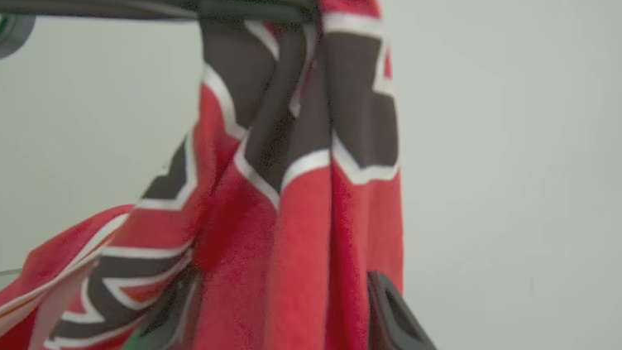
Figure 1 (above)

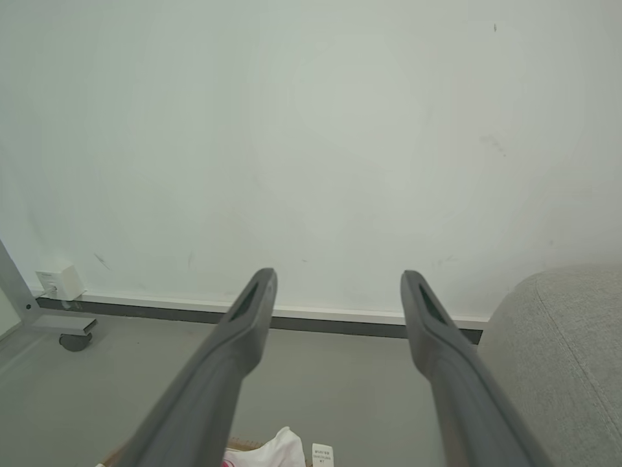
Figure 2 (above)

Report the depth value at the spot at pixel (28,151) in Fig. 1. About 57.8 cm
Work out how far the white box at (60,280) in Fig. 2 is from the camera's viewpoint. About 84.8 cm
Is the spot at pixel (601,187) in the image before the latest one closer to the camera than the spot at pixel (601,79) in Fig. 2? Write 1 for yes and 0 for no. 0
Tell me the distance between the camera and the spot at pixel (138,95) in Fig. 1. About 59.9 cm
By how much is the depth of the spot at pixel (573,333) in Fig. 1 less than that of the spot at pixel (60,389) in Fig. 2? 13.0 cm
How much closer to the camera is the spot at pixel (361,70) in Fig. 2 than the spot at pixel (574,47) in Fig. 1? 8.8 cm
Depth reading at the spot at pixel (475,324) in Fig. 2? About 62.4 cm
